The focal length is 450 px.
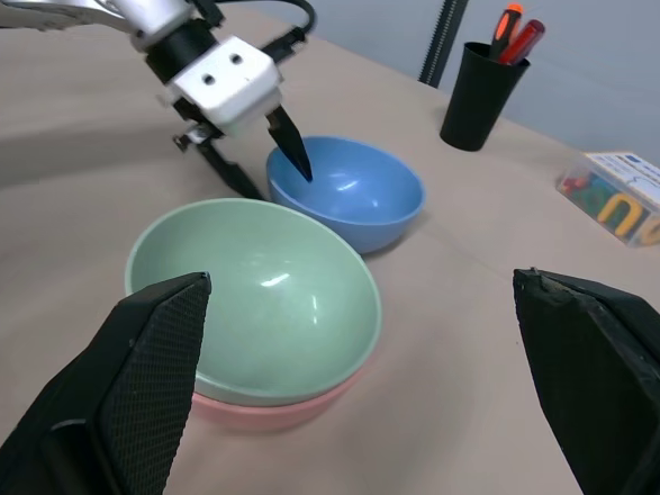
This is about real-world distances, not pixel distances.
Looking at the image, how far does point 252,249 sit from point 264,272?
0.059 ft

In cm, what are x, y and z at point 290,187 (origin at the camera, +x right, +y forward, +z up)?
(-3.3, 37.4, 5.1)

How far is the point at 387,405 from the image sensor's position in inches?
10.56

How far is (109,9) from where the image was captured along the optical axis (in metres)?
0.26

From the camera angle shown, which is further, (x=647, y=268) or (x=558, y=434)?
(x=647, y=268)

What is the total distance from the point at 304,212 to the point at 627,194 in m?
0.38

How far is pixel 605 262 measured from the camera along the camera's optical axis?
44.9 cm

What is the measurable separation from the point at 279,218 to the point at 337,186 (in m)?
0.13

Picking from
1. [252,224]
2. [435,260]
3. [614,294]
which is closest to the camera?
[614,294]

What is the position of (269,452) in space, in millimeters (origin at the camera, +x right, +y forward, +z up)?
(-32, 232, -107)

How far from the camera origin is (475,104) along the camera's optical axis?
0.54 meters

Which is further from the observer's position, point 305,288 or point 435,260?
point 435,260

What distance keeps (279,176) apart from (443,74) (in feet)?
2.23

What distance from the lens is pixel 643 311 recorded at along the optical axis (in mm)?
71

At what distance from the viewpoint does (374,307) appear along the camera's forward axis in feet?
0.83

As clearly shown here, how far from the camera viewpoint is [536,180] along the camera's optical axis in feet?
1.84

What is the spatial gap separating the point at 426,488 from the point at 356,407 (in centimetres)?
5.5

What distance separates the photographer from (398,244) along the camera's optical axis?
389 mm

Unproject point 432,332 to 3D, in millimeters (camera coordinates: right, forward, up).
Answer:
(73, 321, -61)

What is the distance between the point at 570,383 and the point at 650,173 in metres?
0.55

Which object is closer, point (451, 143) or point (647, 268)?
point (647, 268)

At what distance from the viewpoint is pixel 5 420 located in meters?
0.22

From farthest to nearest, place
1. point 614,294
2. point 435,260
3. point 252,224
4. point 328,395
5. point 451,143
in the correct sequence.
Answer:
1. point 451,143
2. point 435,260
3. point 252,224
4. point 328,395
5. point 614,294
